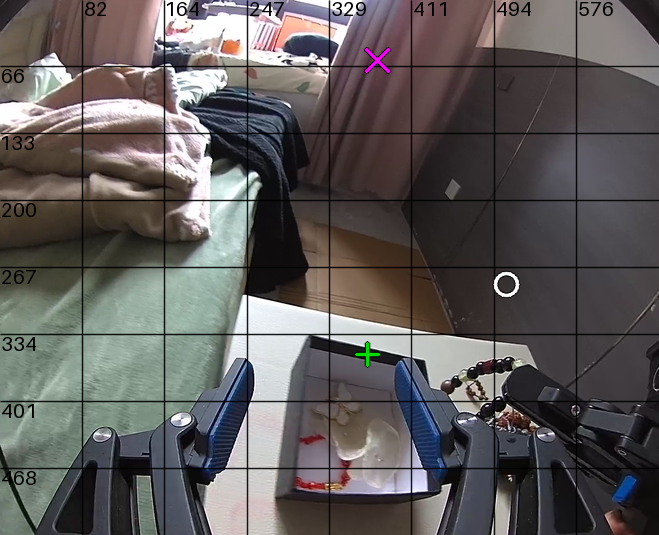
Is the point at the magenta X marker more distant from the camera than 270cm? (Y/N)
N
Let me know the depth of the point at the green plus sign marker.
22.0cm
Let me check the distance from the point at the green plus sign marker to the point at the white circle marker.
84.3cm
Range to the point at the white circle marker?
84.1cm
